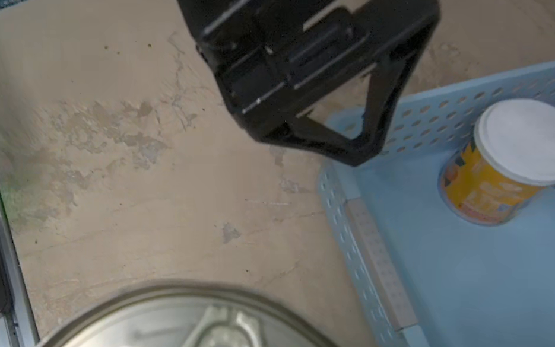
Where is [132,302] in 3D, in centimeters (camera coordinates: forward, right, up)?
(6.9, -2.7, -2.2)

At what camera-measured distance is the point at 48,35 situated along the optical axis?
1.441ft

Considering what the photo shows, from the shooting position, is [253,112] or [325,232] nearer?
[253,112]

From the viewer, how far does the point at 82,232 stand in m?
0.330

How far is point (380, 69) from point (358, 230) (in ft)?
0.449

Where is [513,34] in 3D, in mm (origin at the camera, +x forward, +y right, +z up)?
(511, 243, 136)

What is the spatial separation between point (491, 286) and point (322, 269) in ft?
0.432

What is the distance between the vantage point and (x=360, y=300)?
33.9 cm

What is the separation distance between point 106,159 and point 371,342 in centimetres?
27.8

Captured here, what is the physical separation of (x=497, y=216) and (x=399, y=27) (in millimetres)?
271

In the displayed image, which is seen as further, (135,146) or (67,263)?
(135,146)

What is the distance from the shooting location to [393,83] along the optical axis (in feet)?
0.547

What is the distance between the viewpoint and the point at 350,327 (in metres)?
0.328

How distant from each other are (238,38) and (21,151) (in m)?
0.328

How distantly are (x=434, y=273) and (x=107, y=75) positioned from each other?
14.35 inches

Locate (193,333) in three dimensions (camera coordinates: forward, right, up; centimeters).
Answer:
(6.9, -1.5, -2.7)

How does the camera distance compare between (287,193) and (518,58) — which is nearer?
(287,193)

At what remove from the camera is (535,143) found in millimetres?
337

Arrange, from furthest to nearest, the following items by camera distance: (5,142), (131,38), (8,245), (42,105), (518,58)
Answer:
1. (518,58)
2. (131,38)
3. (42,105)
4. (5,142)
5. (8,245)

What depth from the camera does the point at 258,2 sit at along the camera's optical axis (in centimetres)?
13.6

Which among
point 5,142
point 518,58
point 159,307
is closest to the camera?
point 159,307

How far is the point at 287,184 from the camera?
38.3 cm

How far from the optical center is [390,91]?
0.558 feet
